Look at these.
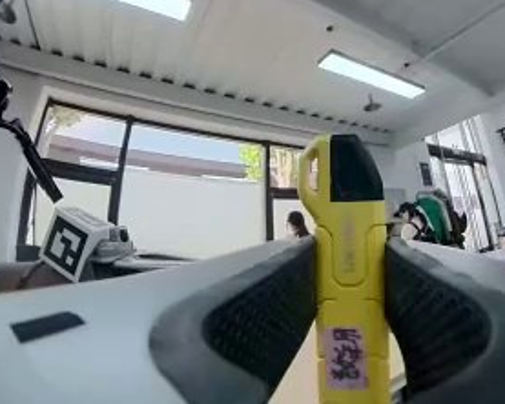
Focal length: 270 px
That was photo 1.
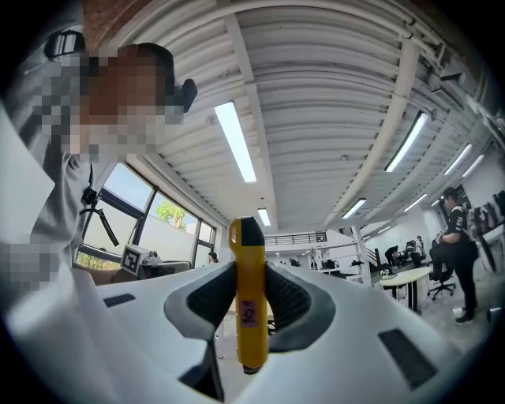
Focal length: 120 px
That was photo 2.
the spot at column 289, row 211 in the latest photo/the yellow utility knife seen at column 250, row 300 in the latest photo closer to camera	The yellow utility knife seen at column 250, row 300 in the latest photo
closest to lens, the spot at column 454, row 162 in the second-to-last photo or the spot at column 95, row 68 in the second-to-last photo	The spot at column 95, row 68 in the second-to-last photo
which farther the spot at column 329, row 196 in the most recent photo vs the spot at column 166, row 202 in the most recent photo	The spot at column 329, row 196 in the most recent photo
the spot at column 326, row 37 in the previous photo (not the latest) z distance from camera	6.5 feet
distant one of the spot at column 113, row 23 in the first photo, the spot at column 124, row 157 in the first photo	The spot at column 124, row 157 in the first photo
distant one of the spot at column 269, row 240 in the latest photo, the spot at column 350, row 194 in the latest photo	The spot at column 269, row 240 in the latest photo
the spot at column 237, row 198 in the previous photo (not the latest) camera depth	11.7 feet
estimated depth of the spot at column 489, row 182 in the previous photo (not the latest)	14.0 feet
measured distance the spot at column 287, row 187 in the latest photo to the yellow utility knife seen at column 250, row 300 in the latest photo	8.7 feet
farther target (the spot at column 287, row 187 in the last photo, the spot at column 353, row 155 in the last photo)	The spot at column 287, row 187 in the last photo
